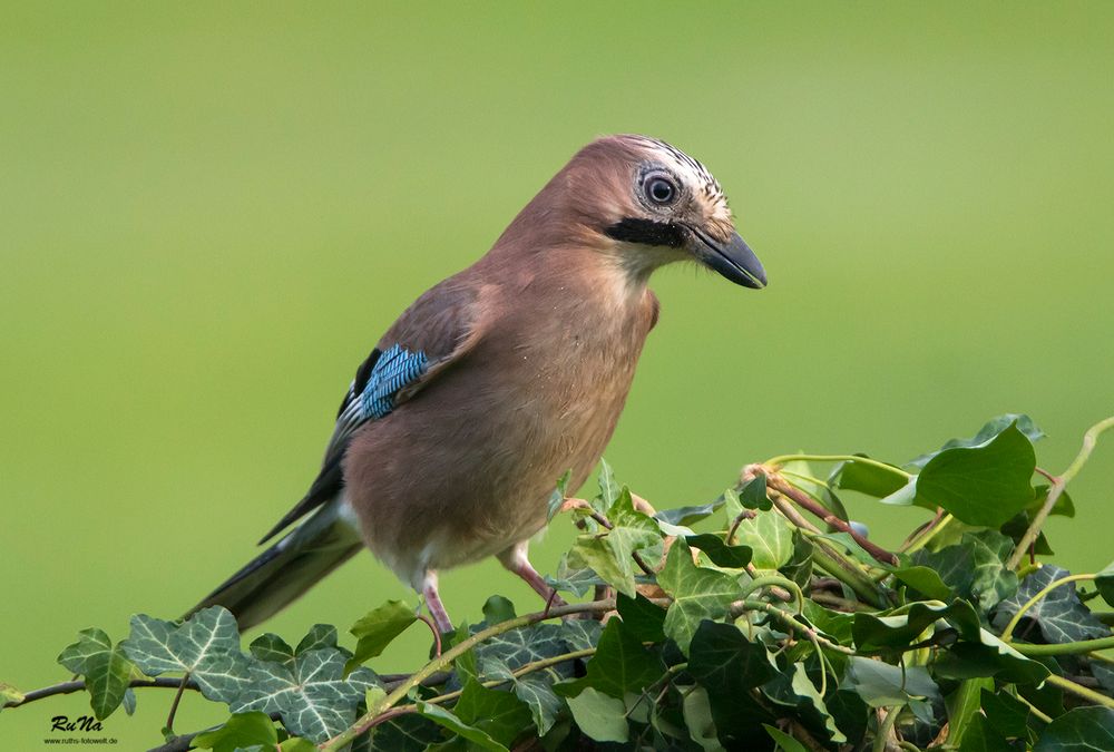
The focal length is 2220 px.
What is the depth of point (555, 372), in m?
0.678
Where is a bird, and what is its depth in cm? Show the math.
Position in the image: (499, 380)
Endpoints: (254, 625), (700, 166)
Size in the image = sqrt((700 - 254)^2 + (625 - 166)^2) = 640 px
Actual size: about 20.0 cm
Depth = focal length * actual size / size in the image = 2220 * 20.0 / 640 = 69.4 cm
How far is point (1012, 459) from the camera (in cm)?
50.8
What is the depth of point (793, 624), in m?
0.478
